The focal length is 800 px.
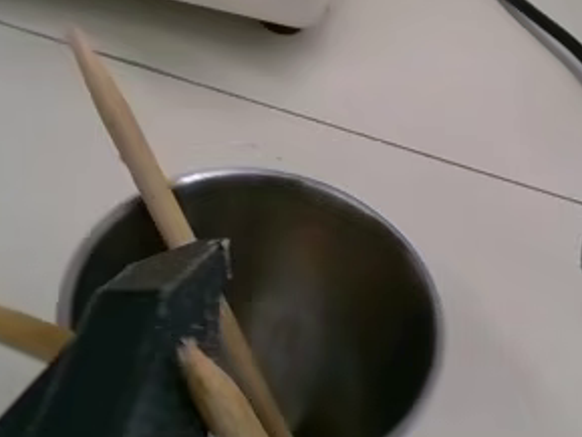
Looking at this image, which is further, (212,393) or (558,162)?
(558,162)

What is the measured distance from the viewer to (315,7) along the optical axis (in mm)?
290

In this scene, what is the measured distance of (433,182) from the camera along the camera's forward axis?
0.943 feet

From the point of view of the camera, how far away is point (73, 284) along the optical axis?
0.139 m

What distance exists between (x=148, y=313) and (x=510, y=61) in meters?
0.297

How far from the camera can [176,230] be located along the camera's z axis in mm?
147

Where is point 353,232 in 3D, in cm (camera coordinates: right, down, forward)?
(1.3, 0.3, 15.9)

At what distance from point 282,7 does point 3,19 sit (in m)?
0.110

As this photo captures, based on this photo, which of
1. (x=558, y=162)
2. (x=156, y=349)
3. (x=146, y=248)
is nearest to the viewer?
(x=156, y=349)

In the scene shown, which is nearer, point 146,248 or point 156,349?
point 156,349

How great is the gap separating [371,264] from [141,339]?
0.090 meters

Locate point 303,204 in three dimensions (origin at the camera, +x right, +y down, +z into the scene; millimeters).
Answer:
(3, -3, 160)

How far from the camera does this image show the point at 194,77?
308 millimetres

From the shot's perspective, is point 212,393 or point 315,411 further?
point 315,411

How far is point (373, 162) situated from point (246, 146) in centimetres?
4.6

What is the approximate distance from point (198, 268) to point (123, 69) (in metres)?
0.227

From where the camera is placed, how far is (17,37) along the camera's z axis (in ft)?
1.020

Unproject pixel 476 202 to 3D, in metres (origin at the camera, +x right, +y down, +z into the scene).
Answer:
(0.067, -0.006, 0.283)

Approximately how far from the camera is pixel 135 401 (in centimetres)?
6.9

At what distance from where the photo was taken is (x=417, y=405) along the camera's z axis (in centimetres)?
11.7

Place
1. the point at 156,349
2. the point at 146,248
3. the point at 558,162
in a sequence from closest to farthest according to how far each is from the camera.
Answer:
the point at 156,349 < the point at 146,248 < the point at 558,162

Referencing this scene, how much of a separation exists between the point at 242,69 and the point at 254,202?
0.164 meters

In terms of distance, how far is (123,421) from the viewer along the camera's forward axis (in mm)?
67
